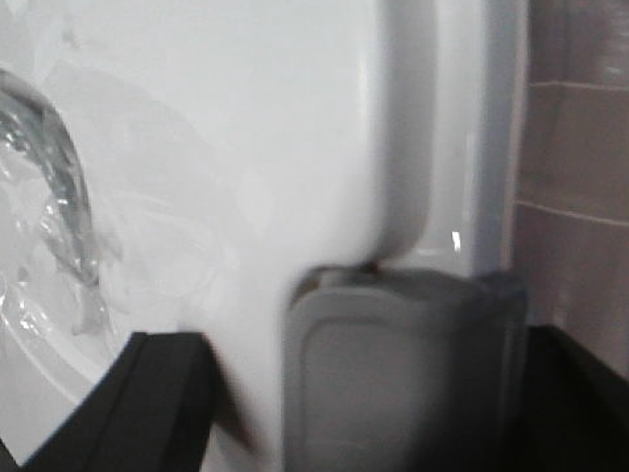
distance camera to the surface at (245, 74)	91 mm
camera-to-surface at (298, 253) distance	92 mm
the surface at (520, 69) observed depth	75 mm
